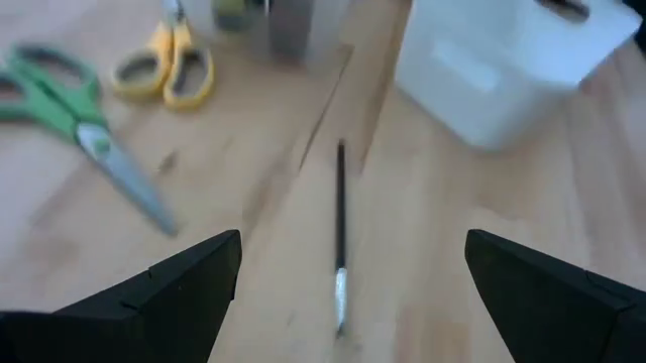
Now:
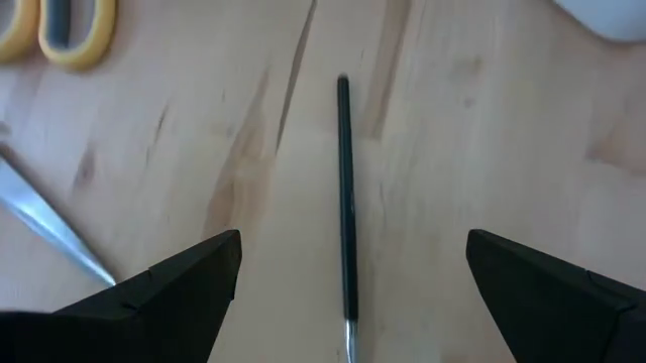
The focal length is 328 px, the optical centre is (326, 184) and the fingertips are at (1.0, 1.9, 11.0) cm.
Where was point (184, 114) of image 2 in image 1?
[243, 144]
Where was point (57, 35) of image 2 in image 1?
[175, 87]
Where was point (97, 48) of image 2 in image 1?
[201, 99]
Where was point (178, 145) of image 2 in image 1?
[235, 159]
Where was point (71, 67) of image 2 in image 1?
[177, 109]
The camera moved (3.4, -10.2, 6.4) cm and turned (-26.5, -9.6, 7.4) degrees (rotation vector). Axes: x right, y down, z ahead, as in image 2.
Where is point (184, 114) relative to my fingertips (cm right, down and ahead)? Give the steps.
In image 1: (243, 144)
Lens distortion: small
With the camera's turn undone = (243, 144) rotated by (26.5, 9.6, -7.4) degrees = (275, -18)
Disparity in y = -18 − 114 = -132 px
Pixels from centre = -18 − 184 = -202 px
Depth = (focal length × move down − pixels from centre × move ahead) ÷ disparity = (328 × (-10.2) − (-202) × 6.4) ÷ (-132) = (-3345.6 − (-1292.8)) ÷ (-132) = -2052.8 ÷ (-132) = 15.6 cm
Right of the camera = (x − centre x) × depth ÷ focal length = (184 − 326) × 15.6 ÷ 328 = -6.8 cm
Down from the camera = (y − centre y) × depth ÷ focal length = (114 − 184) × 15.6 ÷ 328 = -3.3 cm
From the fingertips = (right, down, depth) − fingertips = (-6.8, -3.3, 15.6) − (1.0, 1.9, 11.0) = (-7.8, -5.2, 4.6) cm
Between the fingers? no
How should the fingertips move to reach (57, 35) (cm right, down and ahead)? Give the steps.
In image 1: (175, 87)
Lens distortion: small
With the camera's turn undone = (175, 87) rotated by (26.5, 9.6, -7.4) degrees = (183, -80)
Disparity in x = 183 − 57 = 126 px
Pixels from centre = 183 − 326 = -143 px
Depth = (focal length × move right − pixels from centre × move ahead) ÷ disparity = (328 × 3.4 − (-143) × 6.4) ÷ 126 = (1115.2 − (-915.2)) ÷ 126 = 2030.4 ÷ 126 = 16.1 cm
Right of the camera ≈ -13.4 cm
Down from the camera ≈ -7.5 cm
From the fingertips = (right, down, depth) − fingertips = (-13.4, -7.5, 16.1) − (1.0, 1.9, 11.0) = (-14.4, -9.4, 5.1) cm
Between the fingers? no
